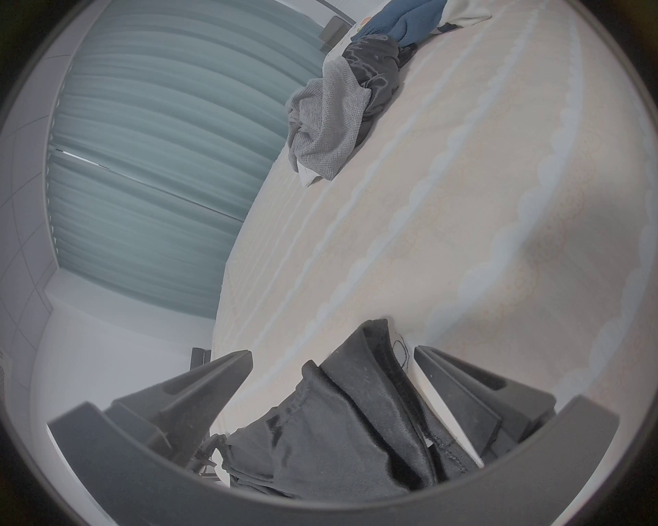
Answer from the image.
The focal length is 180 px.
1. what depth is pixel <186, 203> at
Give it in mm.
1216 mm
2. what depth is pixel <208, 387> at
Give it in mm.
51 mm
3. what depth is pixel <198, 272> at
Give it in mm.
1651 mm
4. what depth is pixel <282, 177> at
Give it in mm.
588 mm
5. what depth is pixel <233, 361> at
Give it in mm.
70 mm
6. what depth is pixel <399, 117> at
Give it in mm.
171 mm
